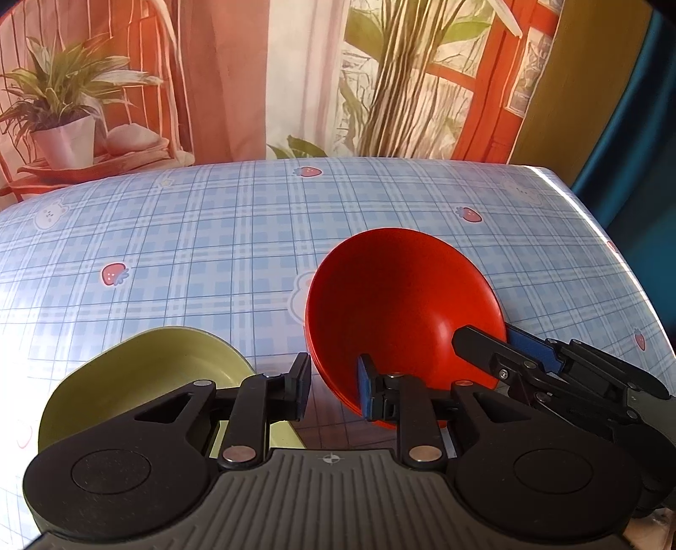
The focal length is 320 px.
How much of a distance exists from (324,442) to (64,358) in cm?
19.2

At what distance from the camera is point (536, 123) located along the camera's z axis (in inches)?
14.95

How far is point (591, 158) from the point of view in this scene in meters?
0.443

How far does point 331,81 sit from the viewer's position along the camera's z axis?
0.340 metres

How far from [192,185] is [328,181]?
0.140 meters

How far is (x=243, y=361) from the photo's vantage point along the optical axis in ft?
0.474

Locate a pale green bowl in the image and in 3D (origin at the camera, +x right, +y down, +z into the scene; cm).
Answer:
(144,373), at (-10.6, 5.1, 15.5)

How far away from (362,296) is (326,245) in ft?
0.238

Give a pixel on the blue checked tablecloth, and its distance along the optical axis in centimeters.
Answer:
[190,237], 25.0 centimeters

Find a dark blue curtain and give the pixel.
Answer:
(643, 127)

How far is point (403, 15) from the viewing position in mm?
265

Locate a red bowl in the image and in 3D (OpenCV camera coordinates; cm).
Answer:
(397, 305), at (4.4, 1.5, 21.1)

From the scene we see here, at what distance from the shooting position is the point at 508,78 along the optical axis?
326 millimetres

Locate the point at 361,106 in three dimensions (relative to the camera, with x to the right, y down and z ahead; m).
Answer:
(0.039, -0.229, 0.372)

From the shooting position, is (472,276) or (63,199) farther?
(63,199)

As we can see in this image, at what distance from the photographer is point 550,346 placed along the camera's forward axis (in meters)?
0.152

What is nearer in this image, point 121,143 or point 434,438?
point 434,438

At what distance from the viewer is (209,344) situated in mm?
153

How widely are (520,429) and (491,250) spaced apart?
0.824ft

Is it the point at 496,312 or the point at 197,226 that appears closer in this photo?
the point at 496,312

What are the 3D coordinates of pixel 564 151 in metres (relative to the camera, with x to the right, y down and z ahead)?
(0.422, -0.238, 0.430)
